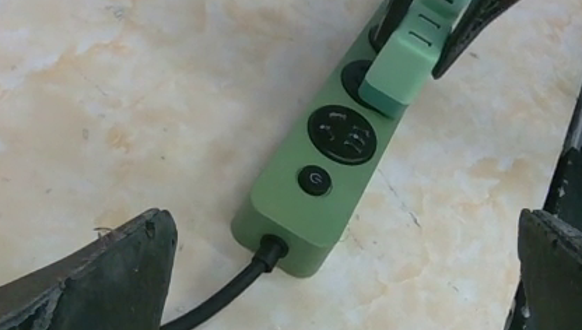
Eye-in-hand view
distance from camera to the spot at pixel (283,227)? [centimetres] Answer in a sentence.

The distance from the camera to the spot at pixel (283,227) is 26.0cm.

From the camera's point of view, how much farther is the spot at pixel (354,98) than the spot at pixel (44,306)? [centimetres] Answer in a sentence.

The front-to-back separation from the spot at pixel (44,306) back to the spot at pixel (354,98) is 22.7cm.

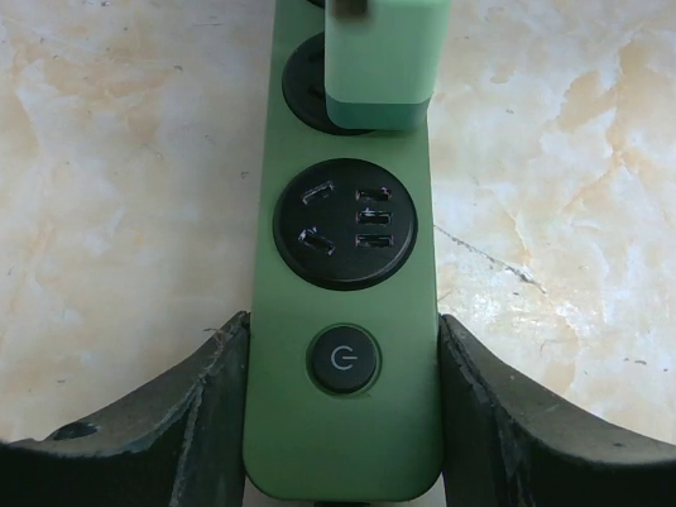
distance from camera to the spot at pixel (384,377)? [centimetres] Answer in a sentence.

The distance from the camera to the spot at pixel (384,377) is 12.4cm.

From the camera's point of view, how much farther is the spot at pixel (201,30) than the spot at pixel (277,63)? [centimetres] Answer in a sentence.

The front-to-back separation from the spot at pixel (277,63) back to the spot at pixel (201,30) is 4.1cm.

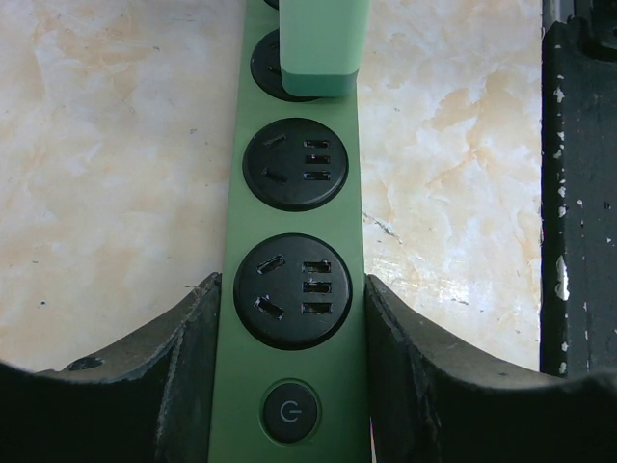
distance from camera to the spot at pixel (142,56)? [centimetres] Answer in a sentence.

The distance from the camera to the spot at pixel (142,56) is 19.3cm.

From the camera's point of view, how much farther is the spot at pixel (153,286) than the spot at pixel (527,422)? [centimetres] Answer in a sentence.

The front-to-back separation from the spot at pixel (527,422) back to the spot at pixel (153,286) is 10.6cm.

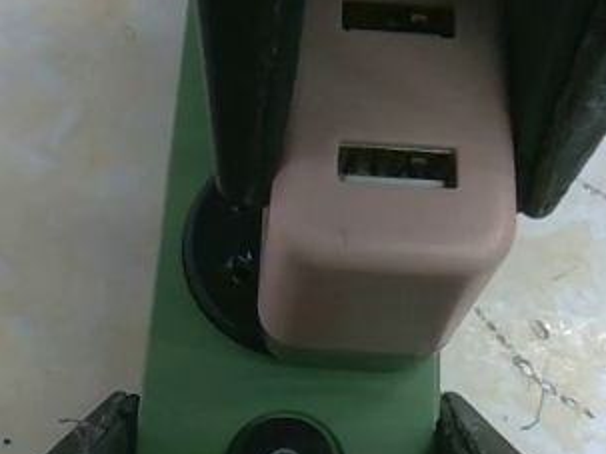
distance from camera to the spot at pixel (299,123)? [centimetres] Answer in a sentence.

The distance from the camera to the spot at pixel (299,123) is 9.1cm.

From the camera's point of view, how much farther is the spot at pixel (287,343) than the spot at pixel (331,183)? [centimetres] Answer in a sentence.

The front-to-back separation from the spot at pixel (331,183) back to the spot at pixel (287,343) is 2.5cm.

